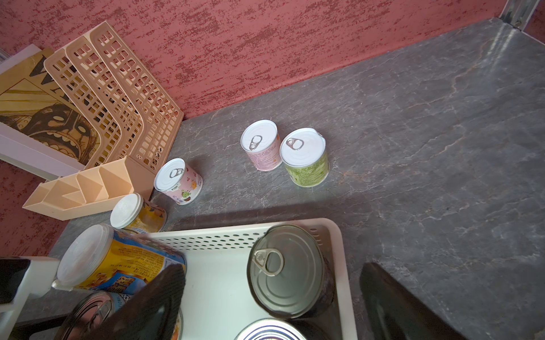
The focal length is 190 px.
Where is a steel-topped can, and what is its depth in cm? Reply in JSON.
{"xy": [288, 273], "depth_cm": 17.3}
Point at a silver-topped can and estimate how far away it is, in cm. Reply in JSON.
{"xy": [303, 153], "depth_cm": 30.5}
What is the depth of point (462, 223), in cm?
23.5
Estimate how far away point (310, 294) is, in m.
0.160
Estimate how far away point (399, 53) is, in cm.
43.8
